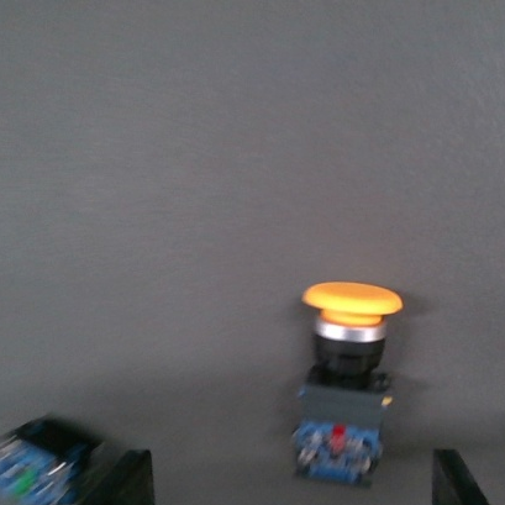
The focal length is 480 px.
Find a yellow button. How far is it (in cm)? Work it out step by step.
Location: (348, 303)
Opposite edges: (309, 303), (401, 303)
Span in pixels = 401 - 309 = 92 px
Actual span ≈ 3.8 cm
Depth = focal length × actual span / span in pixels = 480 × 3.8 / 92 = 19.8 cm
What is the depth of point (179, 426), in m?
0.232
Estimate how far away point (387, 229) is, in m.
0.210
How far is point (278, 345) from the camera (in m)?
0.222
